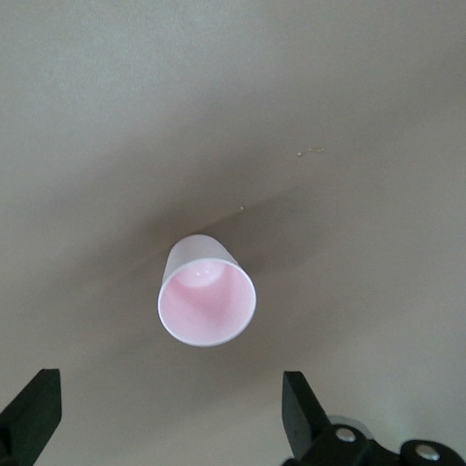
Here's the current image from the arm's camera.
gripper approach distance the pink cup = 0.19 m.
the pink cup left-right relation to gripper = Right.
